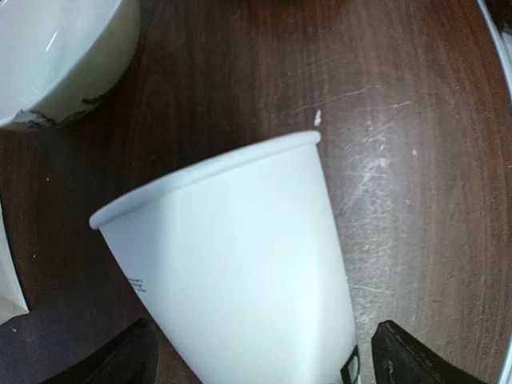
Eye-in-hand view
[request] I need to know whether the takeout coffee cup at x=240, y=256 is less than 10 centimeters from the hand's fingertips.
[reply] Yes.
